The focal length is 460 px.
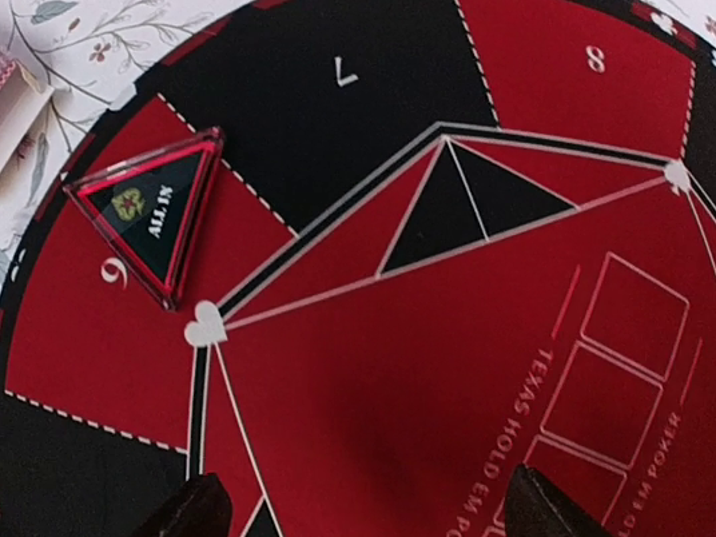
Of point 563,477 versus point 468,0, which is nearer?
point 563,477

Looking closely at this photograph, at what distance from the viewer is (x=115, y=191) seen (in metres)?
0.157

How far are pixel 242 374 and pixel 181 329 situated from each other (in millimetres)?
28

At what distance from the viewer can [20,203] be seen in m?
0.163

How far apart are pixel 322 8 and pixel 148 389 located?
170mm

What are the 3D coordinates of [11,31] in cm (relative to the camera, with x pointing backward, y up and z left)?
(-18.2, 13.4, 19.7)

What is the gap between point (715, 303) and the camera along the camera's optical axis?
0.154 m

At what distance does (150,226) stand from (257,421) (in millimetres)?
79

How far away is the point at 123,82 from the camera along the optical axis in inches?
6.81

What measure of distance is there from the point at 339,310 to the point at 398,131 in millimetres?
70

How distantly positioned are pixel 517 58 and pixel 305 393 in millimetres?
159

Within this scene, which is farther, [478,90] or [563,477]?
[478,90]

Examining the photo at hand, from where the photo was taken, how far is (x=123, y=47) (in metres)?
0.176

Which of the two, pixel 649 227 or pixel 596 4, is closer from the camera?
pixel 649 227

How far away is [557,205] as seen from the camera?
16.1cm

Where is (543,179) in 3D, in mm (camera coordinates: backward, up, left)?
(-163, 34, -71)

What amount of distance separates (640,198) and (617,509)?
0.125 metres

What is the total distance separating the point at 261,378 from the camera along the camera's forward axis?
0.149 m

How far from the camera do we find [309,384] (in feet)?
0.489

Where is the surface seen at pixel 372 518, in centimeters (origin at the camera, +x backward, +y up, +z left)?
(-14.1, -8.6, -0.5)

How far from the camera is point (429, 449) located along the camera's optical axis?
145 millimetres
